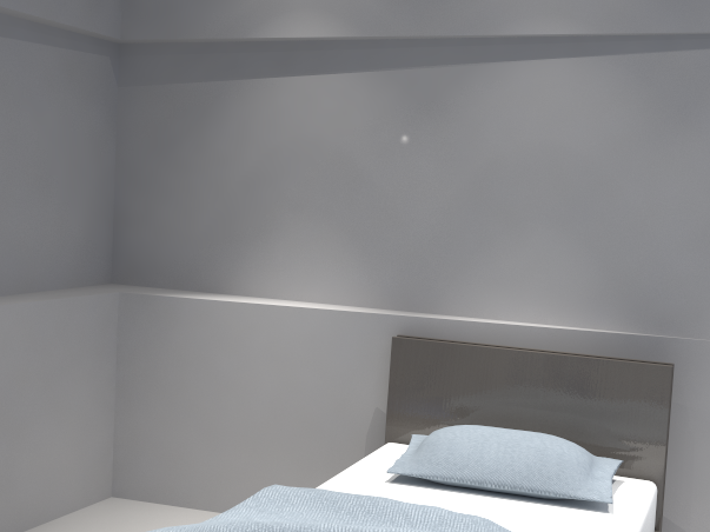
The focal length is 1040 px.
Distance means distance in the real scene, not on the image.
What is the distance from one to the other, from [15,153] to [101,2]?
80 centimetres

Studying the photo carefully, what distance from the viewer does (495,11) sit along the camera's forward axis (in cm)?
403

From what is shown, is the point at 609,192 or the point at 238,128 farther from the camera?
the point at 238,128

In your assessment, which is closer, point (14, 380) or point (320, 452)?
point (14, 380)

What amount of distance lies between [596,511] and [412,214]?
1.45 meters

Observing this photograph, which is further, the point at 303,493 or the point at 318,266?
the point at 318,266

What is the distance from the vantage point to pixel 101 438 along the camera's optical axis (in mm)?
4408

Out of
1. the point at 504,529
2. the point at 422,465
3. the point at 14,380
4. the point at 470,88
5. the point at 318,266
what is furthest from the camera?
the point at 318,266

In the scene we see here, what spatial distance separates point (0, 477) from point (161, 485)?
2.58 ft

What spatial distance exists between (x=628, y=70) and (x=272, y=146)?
147 centimetres

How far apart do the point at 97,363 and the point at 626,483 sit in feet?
7.08

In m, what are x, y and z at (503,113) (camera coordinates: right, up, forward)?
(0.57, 0.59, 4.09)

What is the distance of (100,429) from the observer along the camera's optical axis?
14.4 ft

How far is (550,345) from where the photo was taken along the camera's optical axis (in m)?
4.00

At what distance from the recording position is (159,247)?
468 cm

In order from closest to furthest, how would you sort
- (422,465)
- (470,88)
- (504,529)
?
(504,529), (422,465), (470,88)

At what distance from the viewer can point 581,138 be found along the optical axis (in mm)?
3995

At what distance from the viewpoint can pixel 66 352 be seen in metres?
4.15

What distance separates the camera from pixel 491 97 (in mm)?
4109

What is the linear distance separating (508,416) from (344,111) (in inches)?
55.4

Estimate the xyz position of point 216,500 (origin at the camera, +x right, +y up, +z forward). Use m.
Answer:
(-0.59, -0.99, 4.38)

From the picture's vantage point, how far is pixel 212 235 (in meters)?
4.58

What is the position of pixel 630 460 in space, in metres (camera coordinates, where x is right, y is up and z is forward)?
(0.97, -0.69, 3.76)
